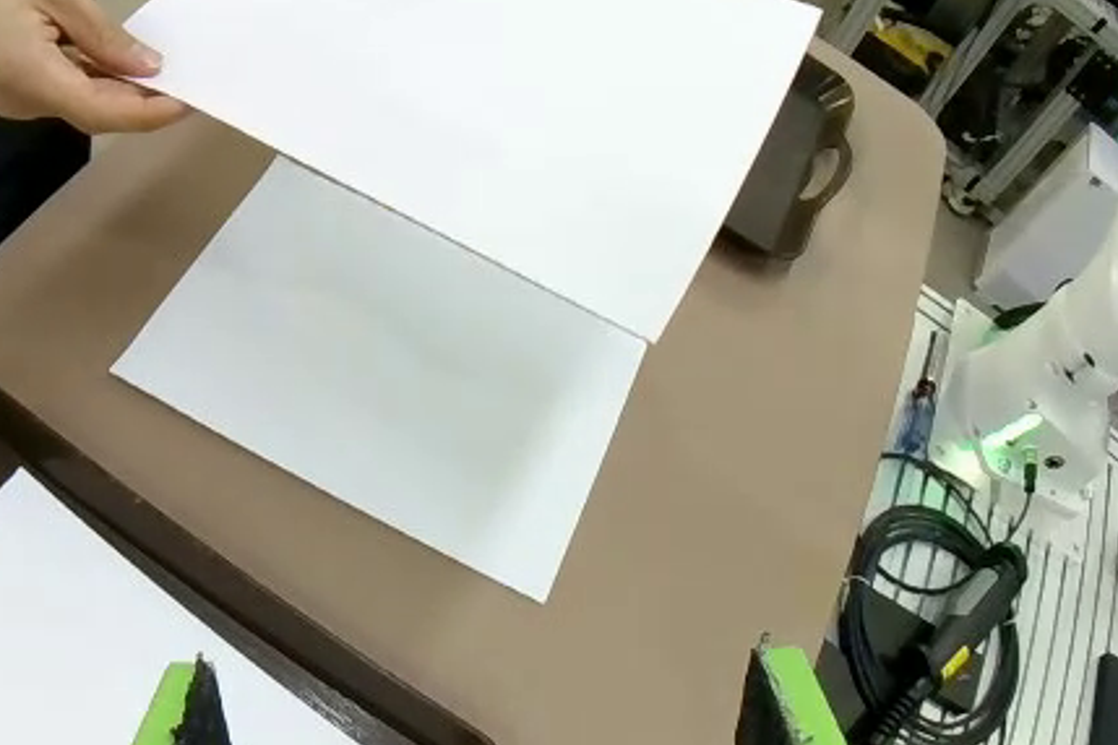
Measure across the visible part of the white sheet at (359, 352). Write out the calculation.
True size ≈ 29.5 cm
Endpoints: (194, 269), (596, 473)
Apparent size = √((596 − 194)² + (473 − 269)²) = 451 px
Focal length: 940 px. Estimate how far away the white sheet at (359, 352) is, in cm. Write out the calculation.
Distance = focal length × true size ÷ apparent size = 940 × 29.5 ÷ 451 = 61.5 cm
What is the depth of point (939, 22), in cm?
246.8
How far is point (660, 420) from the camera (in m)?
0.638
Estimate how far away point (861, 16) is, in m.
2.093
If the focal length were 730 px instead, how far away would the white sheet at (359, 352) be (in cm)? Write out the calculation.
Distance = focal length × true size ÷ apparent size = 730 × 29.5 ÷ 451 = 47.7 cm
